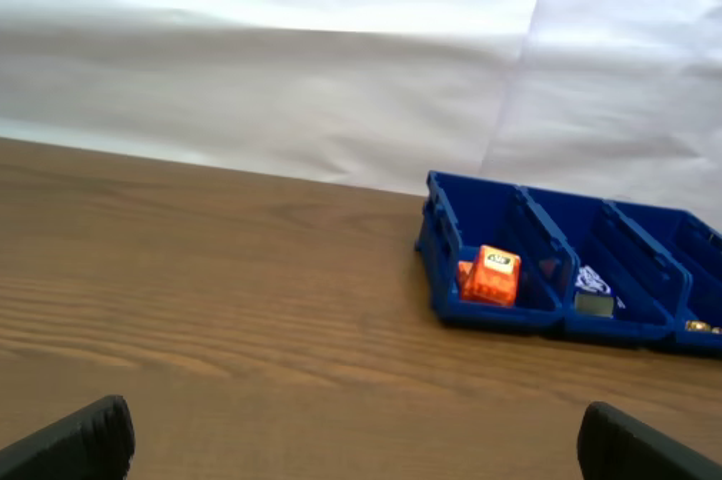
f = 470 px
- will need to grip the orange candy @ [491, 275], how wide is it
Give it in meters.
= 0.040
- what's the real distance the white sheet @ [329, 72] to the tray @ [699, 246]
Give it in meters.
= 0.439
